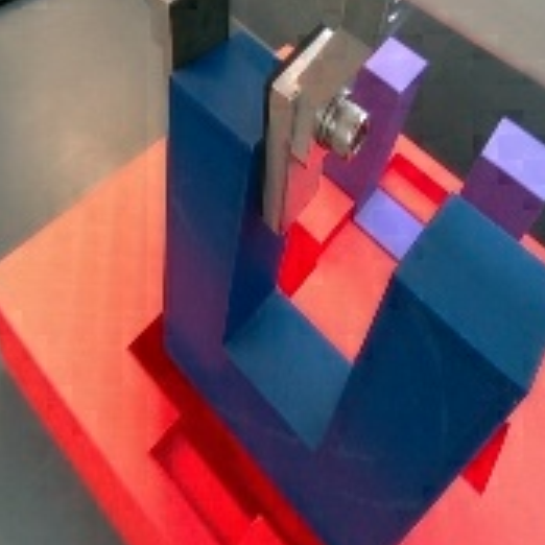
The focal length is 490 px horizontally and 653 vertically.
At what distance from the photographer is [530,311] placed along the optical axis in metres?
0.109

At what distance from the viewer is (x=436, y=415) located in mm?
115

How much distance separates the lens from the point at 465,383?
107mm

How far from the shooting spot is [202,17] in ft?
0.424

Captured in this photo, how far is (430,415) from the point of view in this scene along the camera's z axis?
11.6cm

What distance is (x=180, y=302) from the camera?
17.1 cm

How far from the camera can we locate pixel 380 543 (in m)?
0.147

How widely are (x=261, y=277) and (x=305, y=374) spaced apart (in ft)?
0.093

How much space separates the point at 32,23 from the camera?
1.213 ft

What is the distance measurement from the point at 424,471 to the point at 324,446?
0.111 feet

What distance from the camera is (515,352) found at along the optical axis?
0.338 ft

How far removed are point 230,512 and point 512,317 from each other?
12.1 cm

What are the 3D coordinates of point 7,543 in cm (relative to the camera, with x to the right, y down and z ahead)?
(-11.4, 8.8, 20.0)

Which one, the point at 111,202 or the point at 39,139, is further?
the point at 39,139

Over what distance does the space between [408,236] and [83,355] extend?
182 mm

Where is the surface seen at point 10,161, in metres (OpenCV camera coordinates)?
(-0.171, -0.055, 0.299)

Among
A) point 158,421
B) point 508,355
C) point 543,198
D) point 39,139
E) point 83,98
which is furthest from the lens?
point 83,98

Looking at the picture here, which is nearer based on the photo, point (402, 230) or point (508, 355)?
point (508, 355)

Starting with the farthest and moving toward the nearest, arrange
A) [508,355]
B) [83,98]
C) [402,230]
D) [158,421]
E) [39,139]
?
[83,98] → [39,139] → [402,230] → [158,421] → [508,355]

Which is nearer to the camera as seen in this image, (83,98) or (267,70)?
(267,70)

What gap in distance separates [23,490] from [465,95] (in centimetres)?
33.5

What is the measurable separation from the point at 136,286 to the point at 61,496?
8.1cm

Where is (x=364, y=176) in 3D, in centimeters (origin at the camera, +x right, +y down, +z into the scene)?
(4.8, -3.8, 26.5)
